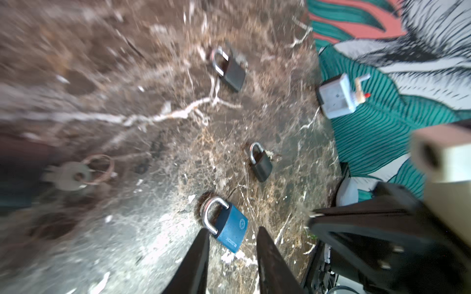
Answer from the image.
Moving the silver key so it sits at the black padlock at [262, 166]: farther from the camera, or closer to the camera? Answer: farther
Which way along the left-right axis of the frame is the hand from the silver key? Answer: right
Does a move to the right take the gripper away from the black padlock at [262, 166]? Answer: no
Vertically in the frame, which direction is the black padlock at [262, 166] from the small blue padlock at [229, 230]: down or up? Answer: up
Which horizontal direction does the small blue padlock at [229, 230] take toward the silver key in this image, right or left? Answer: left
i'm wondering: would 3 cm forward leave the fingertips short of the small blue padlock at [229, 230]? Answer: yes
